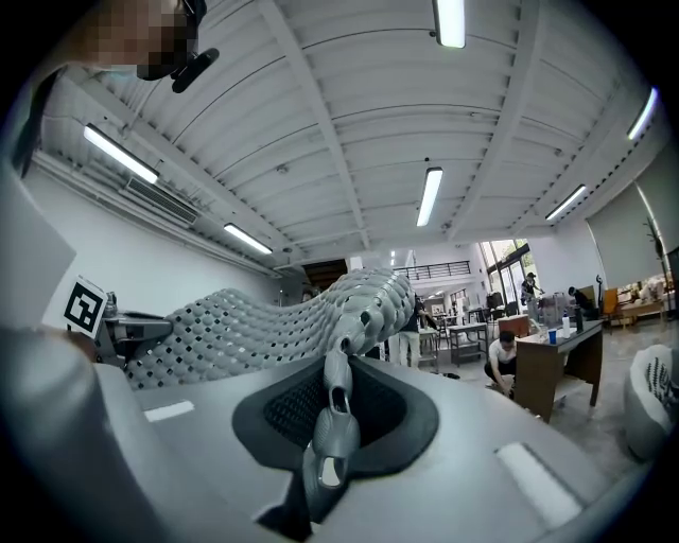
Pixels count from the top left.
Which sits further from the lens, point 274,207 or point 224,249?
point 224,249
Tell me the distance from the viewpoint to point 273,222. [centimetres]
280
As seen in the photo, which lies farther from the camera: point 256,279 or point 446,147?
point 256,279
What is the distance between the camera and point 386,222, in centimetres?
298
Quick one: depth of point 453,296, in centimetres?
477
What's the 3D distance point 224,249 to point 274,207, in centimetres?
158
